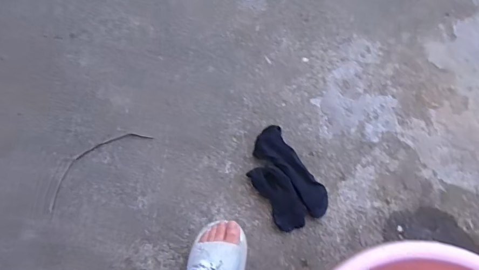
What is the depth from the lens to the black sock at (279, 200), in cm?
73.5
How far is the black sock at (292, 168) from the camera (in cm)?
75.0
